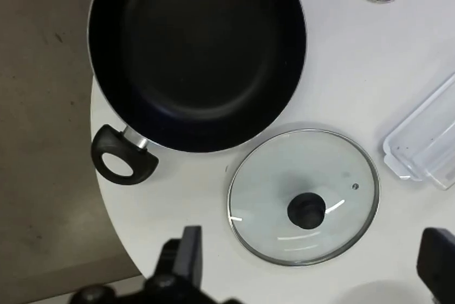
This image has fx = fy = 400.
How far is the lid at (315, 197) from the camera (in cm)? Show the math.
Physical size ≈ 24.6 cm
Edges: (227, 197), (378, 197)
Apparent size = 378 − 227 = 151 px
Depth = focal length × physical size ÷ apparent size = 400 × 24.6 ÷ 151 = 65.2 cm
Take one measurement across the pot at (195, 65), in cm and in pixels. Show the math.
Physical size ≈ 23.8 cm
Edges: (102, 92), (293, 92)
Apparent size = 293 − 102 = 191 px
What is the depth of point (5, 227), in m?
1.450
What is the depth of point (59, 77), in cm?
123.6
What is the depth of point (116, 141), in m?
0.491
